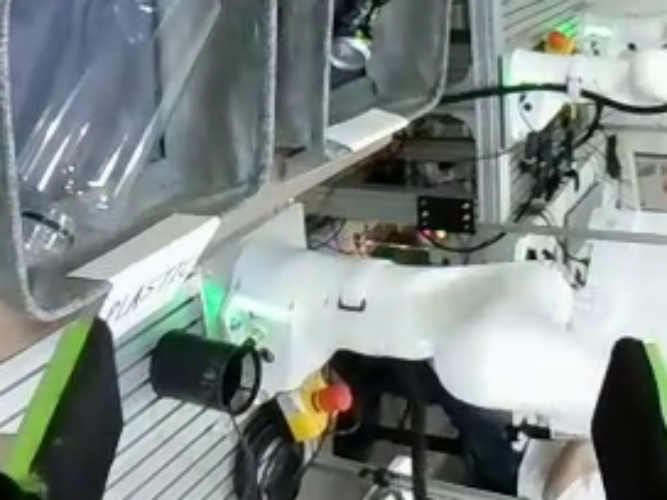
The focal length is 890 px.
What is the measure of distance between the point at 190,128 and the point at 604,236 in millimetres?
1556

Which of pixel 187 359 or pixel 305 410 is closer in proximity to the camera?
pixel 187 359

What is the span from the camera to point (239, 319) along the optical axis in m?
1.07

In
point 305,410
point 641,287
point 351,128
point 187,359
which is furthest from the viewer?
point 641,287

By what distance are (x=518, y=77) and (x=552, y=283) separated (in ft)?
3.48

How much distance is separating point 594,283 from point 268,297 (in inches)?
50.53

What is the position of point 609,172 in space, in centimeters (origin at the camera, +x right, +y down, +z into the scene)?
(88.6, -23.3, 275.8)

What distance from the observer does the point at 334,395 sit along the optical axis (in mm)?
1201

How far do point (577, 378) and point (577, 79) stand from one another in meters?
1.16

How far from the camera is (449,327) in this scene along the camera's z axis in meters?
0.95

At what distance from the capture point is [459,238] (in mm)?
2024

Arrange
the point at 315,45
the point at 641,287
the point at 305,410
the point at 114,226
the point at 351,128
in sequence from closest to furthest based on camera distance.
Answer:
the point at 114,226
the point at 315,45
the point at 351,128
the point at 305,410
the point at 641,287

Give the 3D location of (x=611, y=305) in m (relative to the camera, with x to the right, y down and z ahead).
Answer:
(0.682, 0.146, 2.119)

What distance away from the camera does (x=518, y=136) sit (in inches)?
79.73

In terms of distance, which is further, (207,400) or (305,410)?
(305,410)

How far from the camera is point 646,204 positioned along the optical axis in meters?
2.67

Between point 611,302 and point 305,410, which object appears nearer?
point 305,410

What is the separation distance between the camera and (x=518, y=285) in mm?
986

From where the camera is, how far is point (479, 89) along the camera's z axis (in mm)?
1926

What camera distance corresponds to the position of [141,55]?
2.264 feet

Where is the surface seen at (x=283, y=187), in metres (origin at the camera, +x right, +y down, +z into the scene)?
(-0.052, -0.065, 0.926)

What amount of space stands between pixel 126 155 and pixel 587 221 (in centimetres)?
207.3

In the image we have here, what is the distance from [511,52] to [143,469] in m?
1.38
